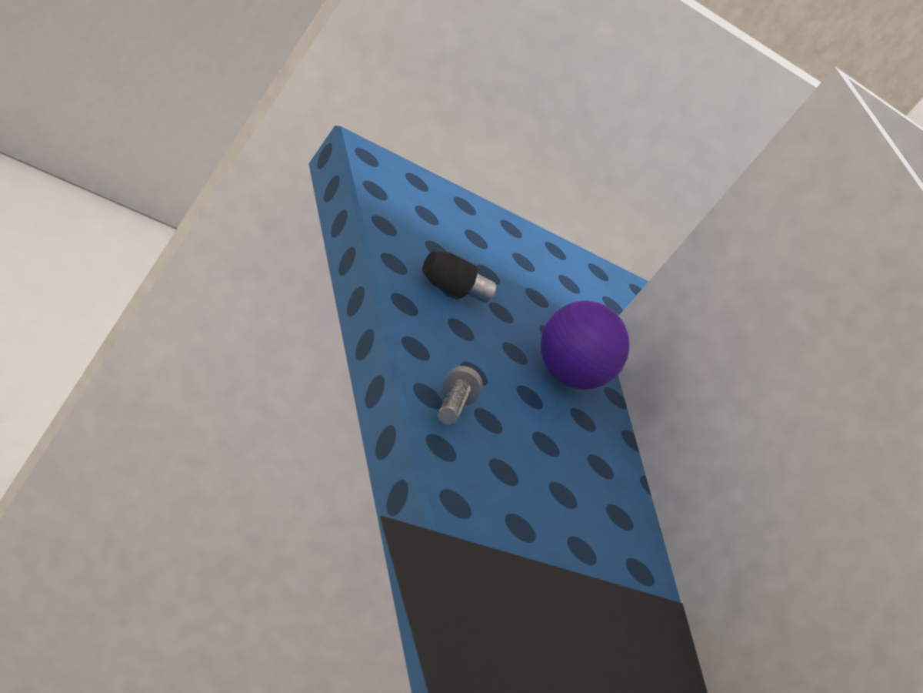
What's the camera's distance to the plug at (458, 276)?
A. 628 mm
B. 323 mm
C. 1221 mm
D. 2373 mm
A
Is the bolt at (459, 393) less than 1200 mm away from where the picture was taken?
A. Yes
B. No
A
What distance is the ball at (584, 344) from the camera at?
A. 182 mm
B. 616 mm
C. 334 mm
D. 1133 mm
B
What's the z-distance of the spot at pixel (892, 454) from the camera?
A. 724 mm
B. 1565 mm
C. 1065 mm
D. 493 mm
D
